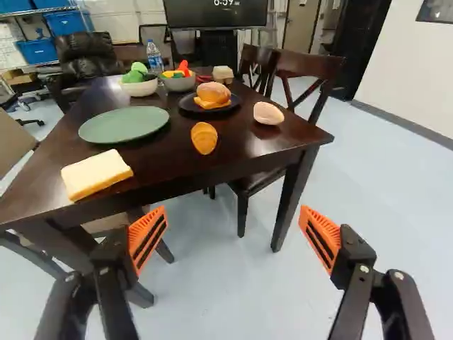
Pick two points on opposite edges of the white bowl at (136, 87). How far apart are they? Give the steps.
True span ≈ 13.5 cm
Edges: (122, 88), (156, 87)
Apparent span = √((156 − 122)² + (88 − 87)²) = 34 px
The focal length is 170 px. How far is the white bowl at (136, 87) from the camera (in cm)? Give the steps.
Distance from the camera = focal length × true span ÷ apparent span = 170 × 13.5 ÷ 34 = 67.5 cm
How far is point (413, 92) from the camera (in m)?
2.040
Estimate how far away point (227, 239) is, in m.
1.005
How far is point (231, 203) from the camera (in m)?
1.199
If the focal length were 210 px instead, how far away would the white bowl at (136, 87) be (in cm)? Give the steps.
Distance from the camera = focal length × true span ÷ apparent span = 210 × 13.5 ÷ 34 = 83.4 cm
